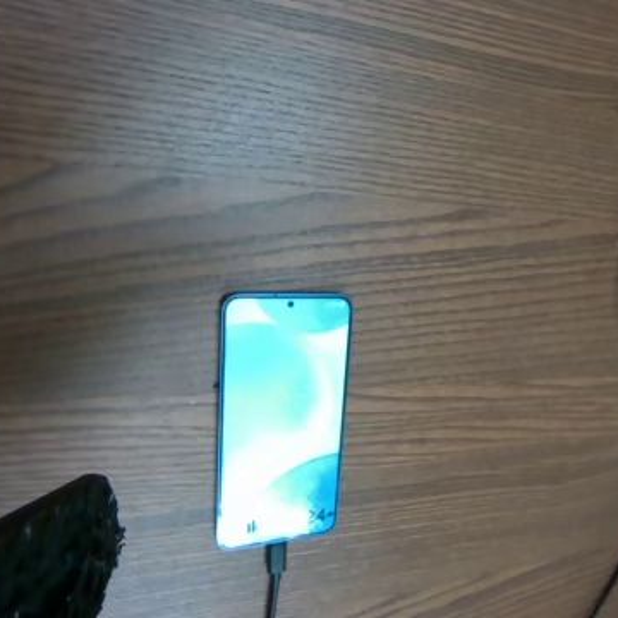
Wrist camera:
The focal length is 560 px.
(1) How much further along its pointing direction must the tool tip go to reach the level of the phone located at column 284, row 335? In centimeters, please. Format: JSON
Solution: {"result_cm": 20.9}
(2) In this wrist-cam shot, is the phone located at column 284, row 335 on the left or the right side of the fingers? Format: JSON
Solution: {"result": "left"}
